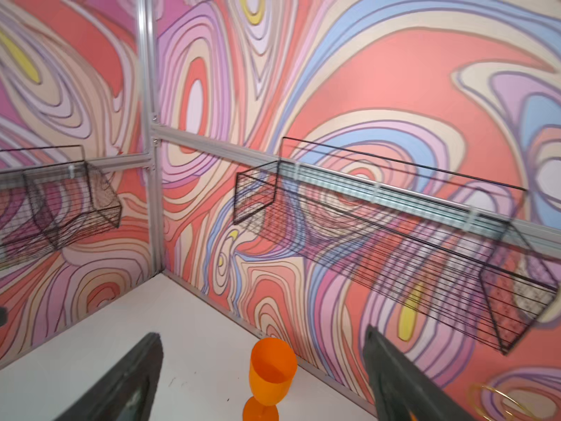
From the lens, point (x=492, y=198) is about 40.0cm away.
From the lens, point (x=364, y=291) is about 53.2cm away.
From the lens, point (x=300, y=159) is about 52.2cm away.
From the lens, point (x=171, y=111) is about 64.1cm away.
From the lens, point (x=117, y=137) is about 59.9cm away.
